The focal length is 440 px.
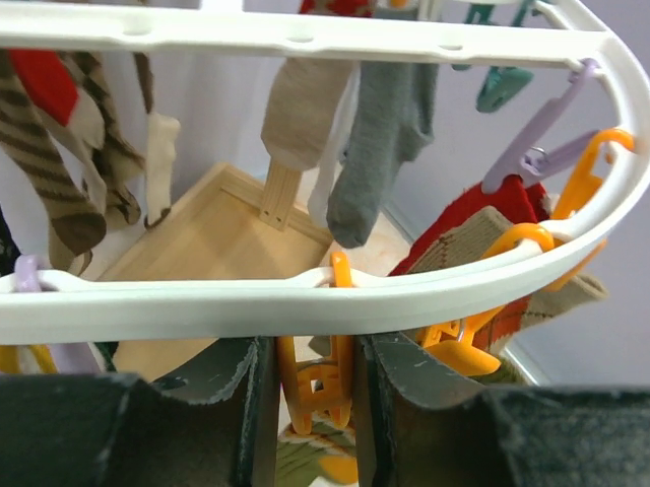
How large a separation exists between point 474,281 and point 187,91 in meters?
0.540

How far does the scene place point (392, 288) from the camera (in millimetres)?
102

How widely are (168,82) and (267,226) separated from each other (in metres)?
0.256

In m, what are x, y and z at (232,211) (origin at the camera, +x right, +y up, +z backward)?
(-0.147, 0.051, -0.692)

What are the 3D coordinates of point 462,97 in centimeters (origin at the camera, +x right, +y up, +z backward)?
(20.8, 22.1, -66.6)

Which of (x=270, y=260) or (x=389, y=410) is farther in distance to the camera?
(x=270, y=260)

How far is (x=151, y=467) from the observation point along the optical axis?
0.036 meters

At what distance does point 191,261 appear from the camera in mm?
616

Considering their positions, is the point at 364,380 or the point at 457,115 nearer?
the point at 364,380

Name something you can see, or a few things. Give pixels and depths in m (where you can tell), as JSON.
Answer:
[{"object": "orange clip", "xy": [316, 390], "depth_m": 0.125}, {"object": "green-and-orange sock", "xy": [316, 462]}, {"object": "hanger", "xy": [185, 304]}]

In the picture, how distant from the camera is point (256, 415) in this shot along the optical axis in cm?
7.4

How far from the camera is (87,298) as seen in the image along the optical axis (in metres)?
0.097

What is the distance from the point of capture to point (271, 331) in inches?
4.00

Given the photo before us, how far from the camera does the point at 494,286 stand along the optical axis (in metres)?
0.115

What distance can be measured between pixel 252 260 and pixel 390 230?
0.853ft

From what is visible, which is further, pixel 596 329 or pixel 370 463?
pixel 596 329

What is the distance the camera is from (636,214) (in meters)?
0.533

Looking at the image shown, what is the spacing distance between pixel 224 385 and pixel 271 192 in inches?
23.71
